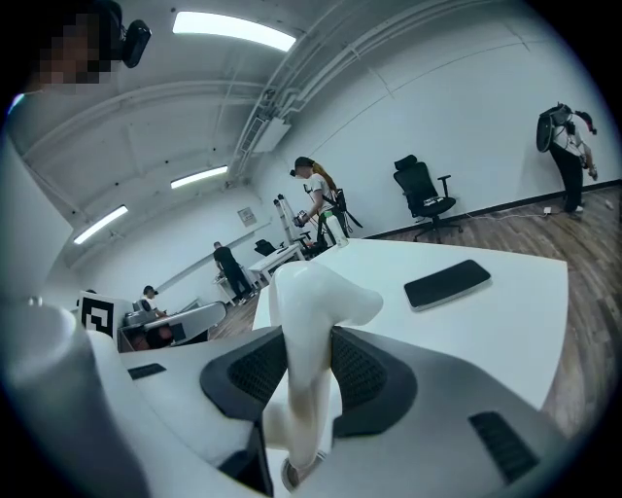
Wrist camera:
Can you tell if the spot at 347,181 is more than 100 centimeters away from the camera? Yes.
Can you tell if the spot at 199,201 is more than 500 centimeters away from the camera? No.
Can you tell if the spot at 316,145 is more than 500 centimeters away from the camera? No.
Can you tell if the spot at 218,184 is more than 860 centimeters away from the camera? No.
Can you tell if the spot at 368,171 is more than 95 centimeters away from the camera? Yes.
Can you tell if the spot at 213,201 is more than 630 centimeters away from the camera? No.
